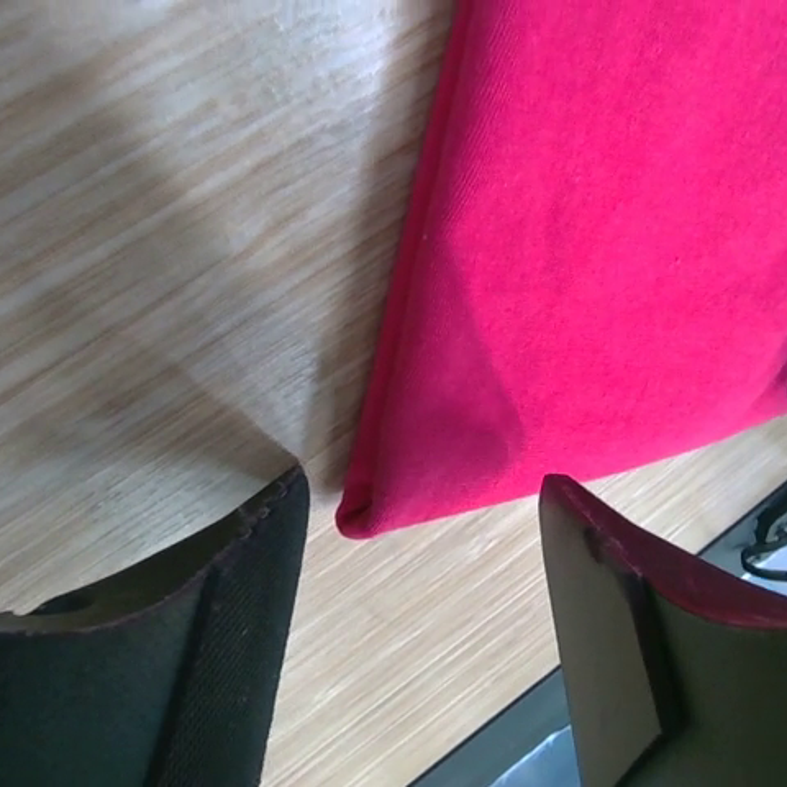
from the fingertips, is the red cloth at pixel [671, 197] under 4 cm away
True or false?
false
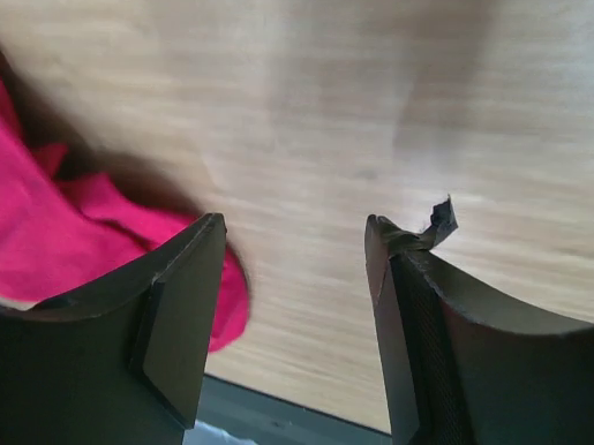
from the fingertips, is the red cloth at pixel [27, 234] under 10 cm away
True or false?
false
